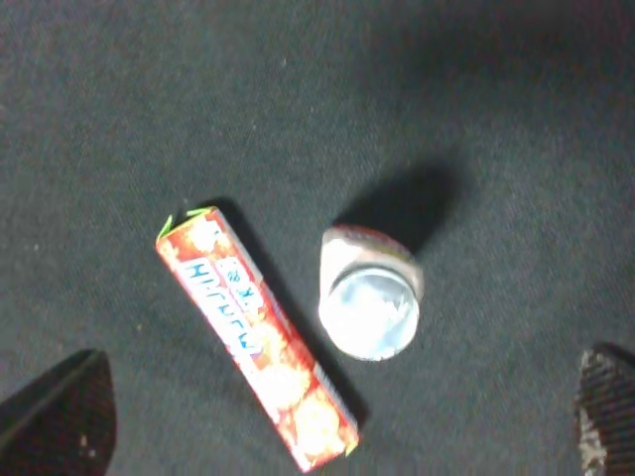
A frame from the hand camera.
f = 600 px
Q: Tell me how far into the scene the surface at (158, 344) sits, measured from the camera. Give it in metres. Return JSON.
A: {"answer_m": 0.287}
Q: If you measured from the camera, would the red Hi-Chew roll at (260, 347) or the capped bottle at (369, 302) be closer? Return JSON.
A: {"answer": "capped bottle"}
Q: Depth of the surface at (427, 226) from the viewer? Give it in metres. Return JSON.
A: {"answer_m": 0.275}
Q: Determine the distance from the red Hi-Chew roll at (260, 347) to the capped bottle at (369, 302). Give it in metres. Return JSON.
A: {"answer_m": 0.087}
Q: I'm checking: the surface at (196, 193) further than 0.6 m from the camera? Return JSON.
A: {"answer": false}
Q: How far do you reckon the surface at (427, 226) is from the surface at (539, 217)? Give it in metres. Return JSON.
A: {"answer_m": 0.050}
